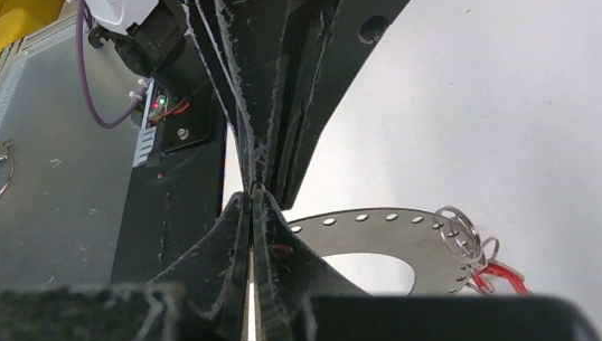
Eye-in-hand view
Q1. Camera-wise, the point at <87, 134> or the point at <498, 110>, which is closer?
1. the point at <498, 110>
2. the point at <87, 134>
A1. 1. the point at <498, 110>

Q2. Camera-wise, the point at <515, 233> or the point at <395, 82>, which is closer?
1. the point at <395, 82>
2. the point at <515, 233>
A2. 2. the point at <515, 233>

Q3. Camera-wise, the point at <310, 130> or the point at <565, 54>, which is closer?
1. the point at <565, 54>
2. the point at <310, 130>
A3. 2. the point at <310, 130>

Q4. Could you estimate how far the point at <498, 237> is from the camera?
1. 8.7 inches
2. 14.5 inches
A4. 2. 14.5 inches

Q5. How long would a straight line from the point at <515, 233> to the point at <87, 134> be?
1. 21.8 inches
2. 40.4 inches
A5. 1. 21.8 inches

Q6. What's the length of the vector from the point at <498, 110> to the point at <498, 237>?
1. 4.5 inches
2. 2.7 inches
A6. 1. 4.5 inches

